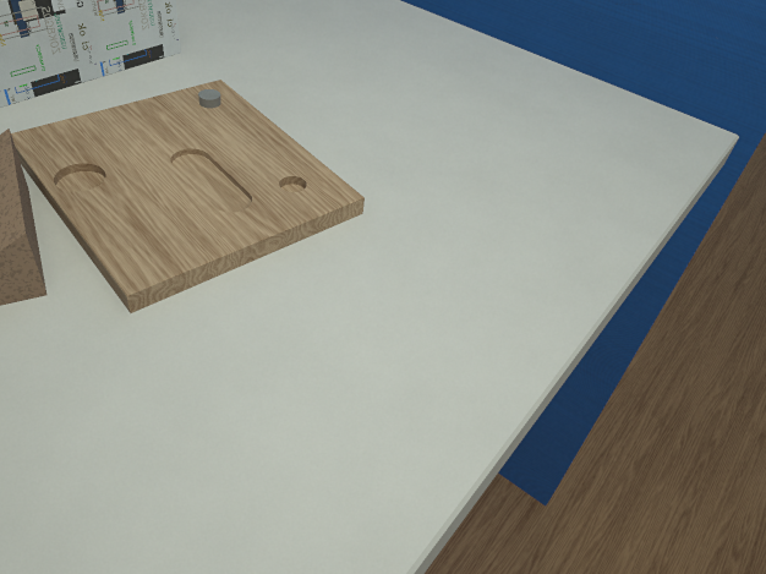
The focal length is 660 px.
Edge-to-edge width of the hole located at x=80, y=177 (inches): 1.1
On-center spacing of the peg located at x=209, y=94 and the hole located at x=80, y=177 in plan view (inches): 4.4
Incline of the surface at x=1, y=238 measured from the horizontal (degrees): 31
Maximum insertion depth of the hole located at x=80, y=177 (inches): 0.2
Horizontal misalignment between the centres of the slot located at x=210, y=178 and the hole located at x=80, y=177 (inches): 2.9
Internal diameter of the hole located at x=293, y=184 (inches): 0.6
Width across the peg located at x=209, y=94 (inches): 0.6
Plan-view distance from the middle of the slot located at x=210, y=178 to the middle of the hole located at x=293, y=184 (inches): 1.9
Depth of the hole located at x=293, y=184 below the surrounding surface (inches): 0.2
